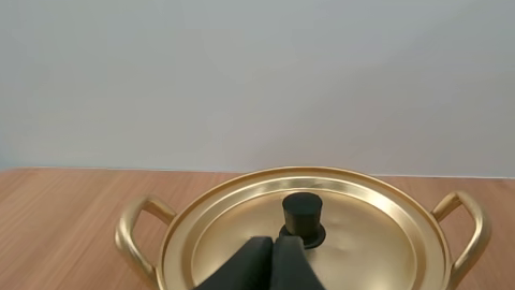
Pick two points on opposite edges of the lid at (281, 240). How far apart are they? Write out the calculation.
Physical size: about 16.6 cm
Edge pixels: (173, 221), (448, 270)
Apparent size = sqrt((448 - 173)^2 + (270 - 221)^2) = 279 px
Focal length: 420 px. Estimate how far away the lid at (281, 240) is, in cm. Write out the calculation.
Distance from the camera = focal length * physical size / apparent size = 420 * 16.6 / 279 = 25.0 cm
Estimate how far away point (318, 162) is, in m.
0.442
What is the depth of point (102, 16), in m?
0.369
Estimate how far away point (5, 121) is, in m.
0.418
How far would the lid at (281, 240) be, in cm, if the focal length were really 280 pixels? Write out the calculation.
Distance from the camera = focal length * physical size / apparent size = 280 * 16.6 / 279 = 16.7 cm
